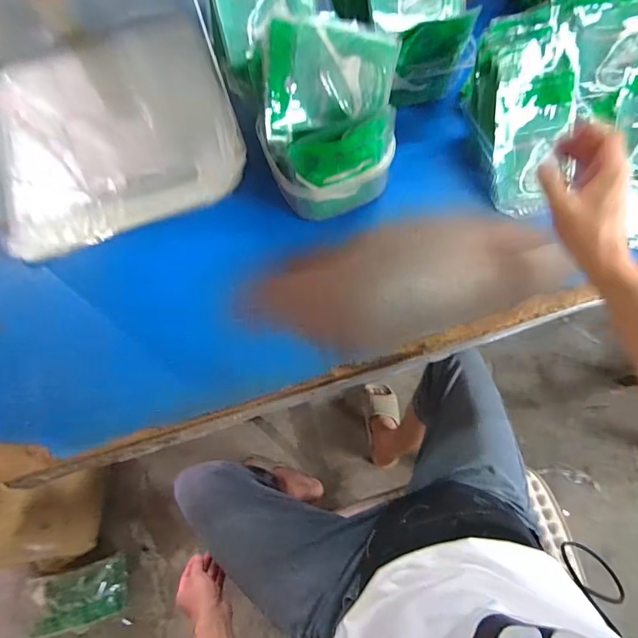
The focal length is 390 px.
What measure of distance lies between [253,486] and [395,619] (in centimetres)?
33.9

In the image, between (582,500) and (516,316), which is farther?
(582,500)

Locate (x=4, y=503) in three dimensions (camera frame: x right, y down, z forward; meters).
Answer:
(-0.651, 0.393, 0.847)

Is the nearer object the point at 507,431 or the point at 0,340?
the point at 0,340

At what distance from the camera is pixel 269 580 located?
584 mm

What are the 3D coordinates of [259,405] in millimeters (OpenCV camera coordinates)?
(-73, 115, 500)

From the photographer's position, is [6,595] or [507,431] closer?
[507,431]

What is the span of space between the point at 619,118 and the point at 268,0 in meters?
0.481

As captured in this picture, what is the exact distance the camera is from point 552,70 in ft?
1.610

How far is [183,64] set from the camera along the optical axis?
0.762 metres

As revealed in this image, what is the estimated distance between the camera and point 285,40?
42.3 cm

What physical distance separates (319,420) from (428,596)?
31.97 inches

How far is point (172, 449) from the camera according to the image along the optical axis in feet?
4.157

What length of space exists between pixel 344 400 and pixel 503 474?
63.7 cm

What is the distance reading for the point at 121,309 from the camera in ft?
1.827

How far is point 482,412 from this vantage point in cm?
64.8

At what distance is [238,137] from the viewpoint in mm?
587

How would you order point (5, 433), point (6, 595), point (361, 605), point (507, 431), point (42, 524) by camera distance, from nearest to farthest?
point (361, 605), point (5, 433), point (507, 431), point (42, 524), point (6, 595)

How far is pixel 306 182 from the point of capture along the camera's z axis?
0.476 metres

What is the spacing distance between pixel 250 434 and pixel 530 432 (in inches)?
33.85

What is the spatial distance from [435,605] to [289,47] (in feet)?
1.936

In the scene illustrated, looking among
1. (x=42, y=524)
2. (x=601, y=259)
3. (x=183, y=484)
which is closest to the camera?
(x=601, y=259)

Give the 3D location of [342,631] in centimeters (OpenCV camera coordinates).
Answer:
(3.0, 37.8, 43.2)
